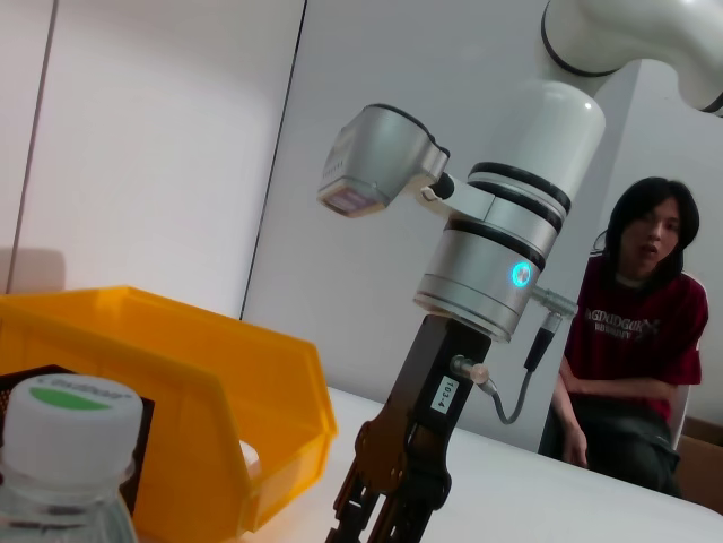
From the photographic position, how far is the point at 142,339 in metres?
0.568

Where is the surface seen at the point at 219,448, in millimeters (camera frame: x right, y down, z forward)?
(-79, 102, 405)

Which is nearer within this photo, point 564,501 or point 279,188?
point 564,501

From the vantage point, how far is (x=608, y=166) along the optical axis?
0.748 m

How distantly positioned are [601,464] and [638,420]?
5.83 inches

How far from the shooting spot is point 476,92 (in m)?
0.777

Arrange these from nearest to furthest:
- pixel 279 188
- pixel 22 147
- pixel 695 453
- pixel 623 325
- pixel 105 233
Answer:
pixel 22 147, pixel 105 233, pixel 279 188, pixel 623 325, pixel 695 453

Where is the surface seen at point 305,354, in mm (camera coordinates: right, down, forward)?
(-37, 60, 517)

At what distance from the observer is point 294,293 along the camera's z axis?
2.799 ft

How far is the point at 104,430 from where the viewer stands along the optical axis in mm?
168

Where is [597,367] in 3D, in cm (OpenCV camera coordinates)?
(63.0, 24.1, 179.9)

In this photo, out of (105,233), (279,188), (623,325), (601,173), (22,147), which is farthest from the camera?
(623,325)

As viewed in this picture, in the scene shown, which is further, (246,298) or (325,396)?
(246,298)

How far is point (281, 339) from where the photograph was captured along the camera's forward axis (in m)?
0.525

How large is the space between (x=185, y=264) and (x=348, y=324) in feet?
0.704

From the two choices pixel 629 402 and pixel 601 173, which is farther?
pixel 629 402

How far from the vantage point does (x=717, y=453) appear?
222.5cm

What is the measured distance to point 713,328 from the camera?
97.25 inches

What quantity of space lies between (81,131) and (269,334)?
213 mm

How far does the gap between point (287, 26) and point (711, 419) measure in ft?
7.368

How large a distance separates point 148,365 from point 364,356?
1.427ft

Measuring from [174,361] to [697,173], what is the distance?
2319mm

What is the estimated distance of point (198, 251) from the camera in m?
0.739
